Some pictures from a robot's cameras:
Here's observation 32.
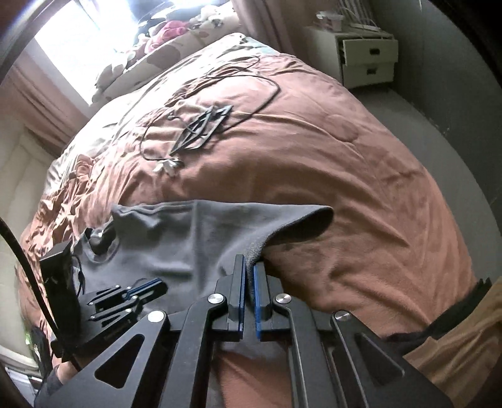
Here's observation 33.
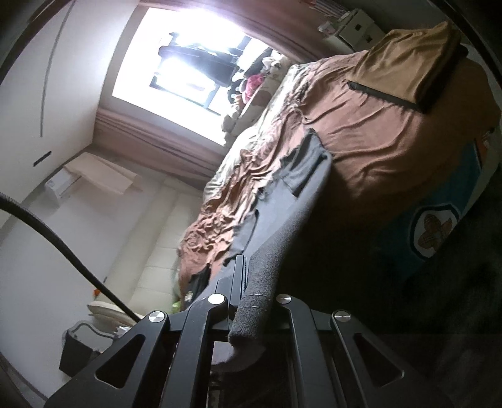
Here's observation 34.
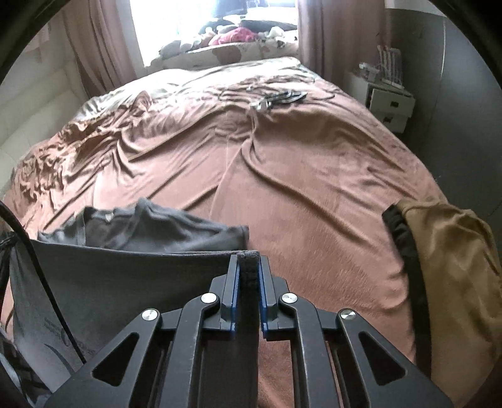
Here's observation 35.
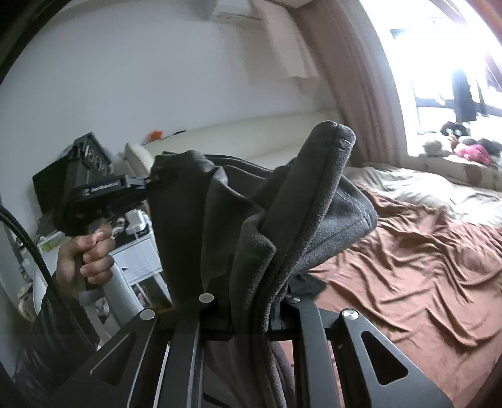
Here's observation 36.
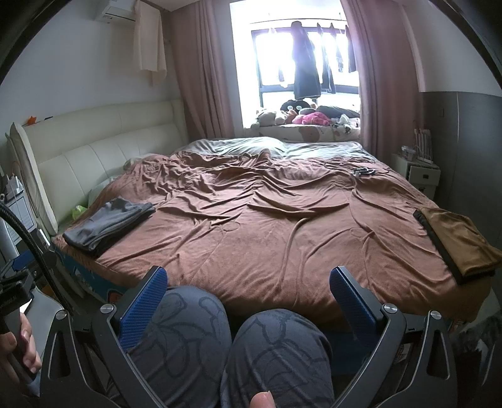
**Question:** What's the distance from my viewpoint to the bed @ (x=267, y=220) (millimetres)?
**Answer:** About 453 millimetres.

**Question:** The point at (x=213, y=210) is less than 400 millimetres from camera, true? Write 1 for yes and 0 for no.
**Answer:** 0

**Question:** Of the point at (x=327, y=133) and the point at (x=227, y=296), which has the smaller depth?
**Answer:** The point at (x=227, y=296).

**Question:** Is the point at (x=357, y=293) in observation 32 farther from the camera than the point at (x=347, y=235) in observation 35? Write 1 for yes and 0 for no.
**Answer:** 1

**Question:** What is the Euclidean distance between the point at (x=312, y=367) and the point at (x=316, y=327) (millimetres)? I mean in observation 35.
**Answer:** About 19 millimetres.

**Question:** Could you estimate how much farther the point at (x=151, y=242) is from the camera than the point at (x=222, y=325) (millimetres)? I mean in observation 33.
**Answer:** About 1603 millimetres.

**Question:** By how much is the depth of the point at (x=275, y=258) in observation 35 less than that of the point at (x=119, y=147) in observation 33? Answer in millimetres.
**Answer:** 1879 millimetres.

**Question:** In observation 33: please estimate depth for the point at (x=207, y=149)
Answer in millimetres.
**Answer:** About 2049 millimetres.

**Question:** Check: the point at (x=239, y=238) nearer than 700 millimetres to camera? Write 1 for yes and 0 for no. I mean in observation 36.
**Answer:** 1

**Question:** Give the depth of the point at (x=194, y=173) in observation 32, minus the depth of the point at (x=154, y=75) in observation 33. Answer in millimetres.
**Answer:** -1602 millimetres.

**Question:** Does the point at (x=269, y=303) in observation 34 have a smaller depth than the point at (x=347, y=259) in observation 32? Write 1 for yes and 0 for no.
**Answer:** 1

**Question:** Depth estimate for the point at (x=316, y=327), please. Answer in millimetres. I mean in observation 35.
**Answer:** About 63 millimetres.

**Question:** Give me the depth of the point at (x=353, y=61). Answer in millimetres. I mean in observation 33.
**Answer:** About 387 millimetres.

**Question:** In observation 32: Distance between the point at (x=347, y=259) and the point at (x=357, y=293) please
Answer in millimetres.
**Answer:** About 37 millimetres.

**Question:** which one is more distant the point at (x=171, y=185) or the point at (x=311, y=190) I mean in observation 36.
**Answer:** The point at (x=171, y=185).

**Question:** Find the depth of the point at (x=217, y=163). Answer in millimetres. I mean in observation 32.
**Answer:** About 268 millimetres.

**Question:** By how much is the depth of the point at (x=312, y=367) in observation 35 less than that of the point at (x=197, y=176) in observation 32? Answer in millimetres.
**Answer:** 229 millimetres.

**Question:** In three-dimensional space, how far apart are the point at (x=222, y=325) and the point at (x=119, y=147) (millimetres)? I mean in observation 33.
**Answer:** About 2604 millimetres.

